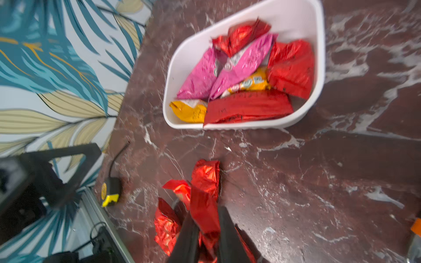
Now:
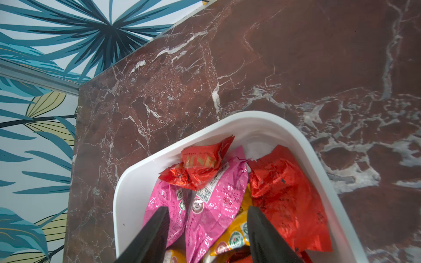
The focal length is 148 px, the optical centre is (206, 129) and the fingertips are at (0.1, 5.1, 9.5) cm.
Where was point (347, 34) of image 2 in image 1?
out of view
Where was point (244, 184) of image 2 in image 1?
[266, 51]
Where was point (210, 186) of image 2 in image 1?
[241, 52]
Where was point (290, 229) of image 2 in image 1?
[285, 71]
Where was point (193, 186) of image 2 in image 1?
[229, 52]
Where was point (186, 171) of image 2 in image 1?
[229, 38]
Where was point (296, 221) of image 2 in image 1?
[291, 67]
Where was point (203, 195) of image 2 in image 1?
[234, 60]
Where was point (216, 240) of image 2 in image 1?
[233, 84]
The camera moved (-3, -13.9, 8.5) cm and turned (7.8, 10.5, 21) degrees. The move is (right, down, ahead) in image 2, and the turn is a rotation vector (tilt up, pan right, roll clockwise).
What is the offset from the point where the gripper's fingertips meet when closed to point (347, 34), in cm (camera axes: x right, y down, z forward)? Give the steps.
Same point in image 1: out of view, so can't triangulate
Depth by eye ≈ 15.7 cm
Right of the camera ≈ 15.1 cm
Down from the camera ≈ -9.4 cm
From the fingertips = (right, down, depth) - fingertips = (15.1, -9.4, 15.7) - (0.1, 5.1, 9.5) = (15.0, -14.5, 6.2) cm
Would the fingertips close on that exact spot? no
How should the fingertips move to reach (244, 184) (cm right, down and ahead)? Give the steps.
Same point in image 1: (266, 51)
Lens distortion: small, but non-square pixels can throw off triangulation
Depth by eye ≈ 14.4 cm
Right of the camera ≈ 3.7 cm
Down from the camera ≈ 5.0 cm
From the fingertips = (right, down, depth) - fingertips = (3.7, 5.0, 14.4) - (0.1, 5.1, 9.5) = (3.6, -0.1, 4.9) cm
Would the fingertips close on that exact spot? no
